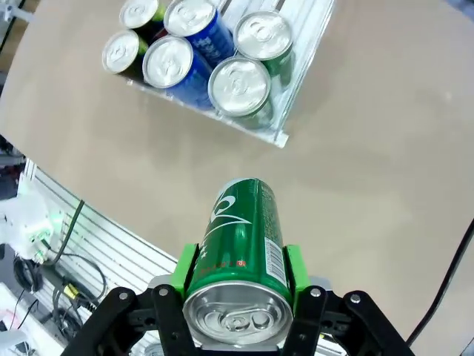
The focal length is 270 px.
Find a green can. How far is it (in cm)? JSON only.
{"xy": [238, 302], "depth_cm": 10.0}
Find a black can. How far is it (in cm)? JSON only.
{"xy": [124, 51], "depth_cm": 24.8}
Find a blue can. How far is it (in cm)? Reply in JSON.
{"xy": [195, 20], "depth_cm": 21.5}
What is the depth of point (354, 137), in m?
0.330
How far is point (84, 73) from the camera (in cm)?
40.5
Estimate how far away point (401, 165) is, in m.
0.320
